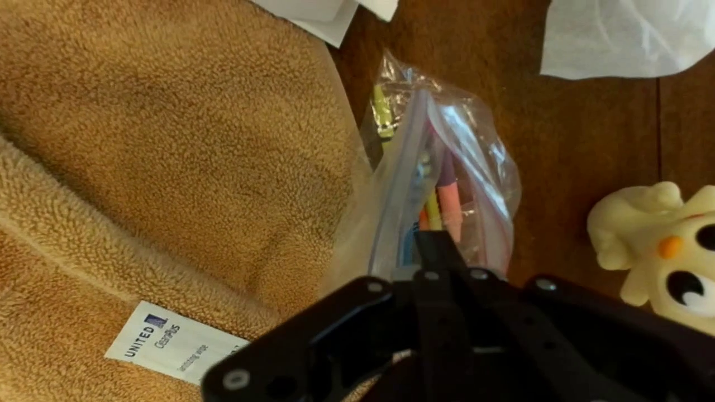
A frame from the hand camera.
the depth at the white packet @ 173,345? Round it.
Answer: 21 cm
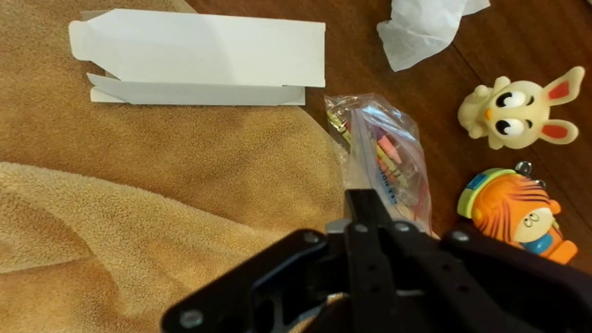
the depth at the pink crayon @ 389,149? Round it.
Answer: 35 cm
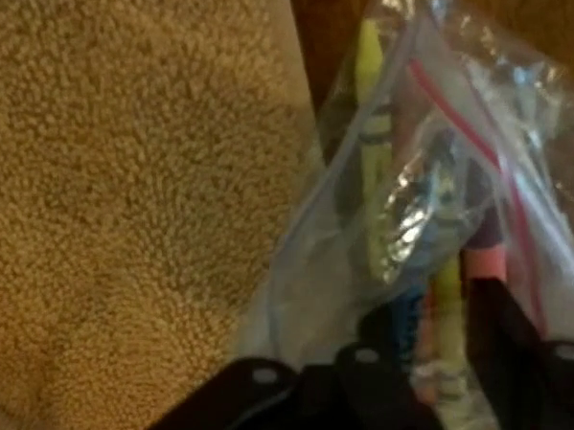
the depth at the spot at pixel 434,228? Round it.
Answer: 16 cm
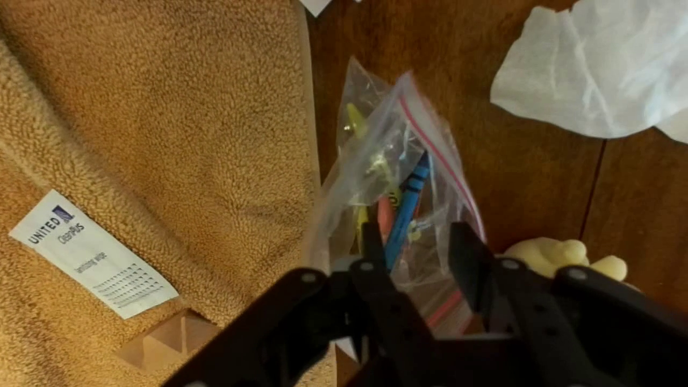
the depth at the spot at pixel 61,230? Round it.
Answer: 21 cm
